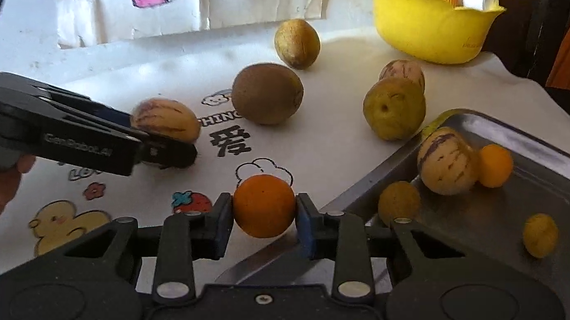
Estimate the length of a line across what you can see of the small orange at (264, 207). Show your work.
Physical span ≈ 2.8 cm
Endpoints: (264, 174), (264, 238)
Span in the image = 238 − 174 = 64 px
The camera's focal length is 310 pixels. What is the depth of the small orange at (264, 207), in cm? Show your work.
Distance = focal length × physical span / span in the image = 310 × 2.8 / 64 = 13.6 cm
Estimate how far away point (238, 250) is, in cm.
16.7
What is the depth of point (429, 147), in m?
0.18
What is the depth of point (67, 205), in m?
0.19
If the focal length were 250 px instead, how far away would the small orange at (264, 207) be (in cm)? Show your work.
Distance = focal length × physical span / span in the image = 250 × 2.8 / 64 = 10.9 cm
